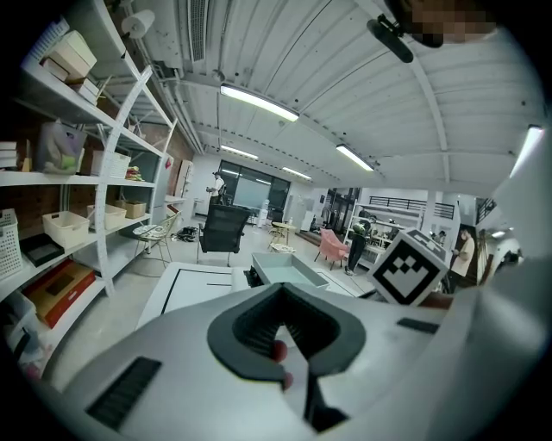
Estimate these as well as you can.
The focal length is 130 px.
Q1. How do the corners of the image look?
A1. Dark and rounded off

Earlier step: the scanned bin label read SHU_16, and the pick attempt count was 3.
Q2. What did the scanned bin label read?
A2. The scanned bin label read SHU_16.

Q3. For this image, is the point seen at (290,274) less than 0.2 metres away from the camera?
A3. no

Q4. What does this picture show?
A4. A wide-angle view from a gripper looks across a bright workshop-like room with storage shelves on the left, chairs, and a tray on a table ahead.

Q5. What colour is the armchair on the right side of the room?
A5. Pink

